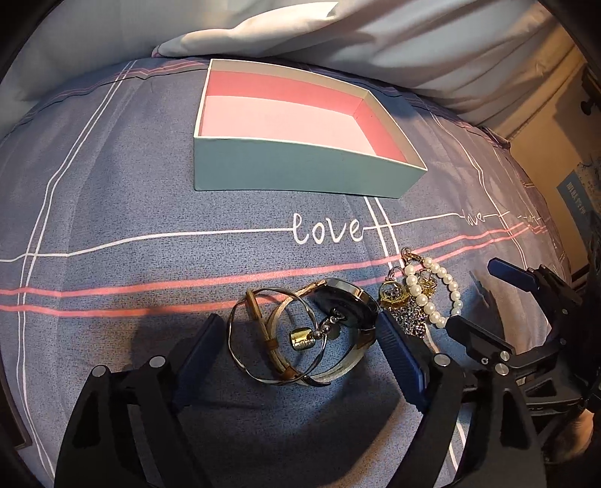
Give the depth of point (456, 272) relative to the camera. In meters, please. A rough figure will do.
0.20 m, roughly.
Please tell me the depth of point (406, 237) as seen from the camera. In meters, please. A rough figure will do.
0.20 m, roughly.
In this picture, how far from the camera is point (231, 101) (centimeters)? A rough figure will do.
Close to 21 cm.
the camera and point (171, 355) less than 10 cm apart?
Yep
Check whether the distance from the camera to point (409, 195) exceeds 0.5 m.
Nope
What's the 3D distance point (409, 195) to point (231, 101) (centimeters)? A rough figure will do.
Close to 22 cm.
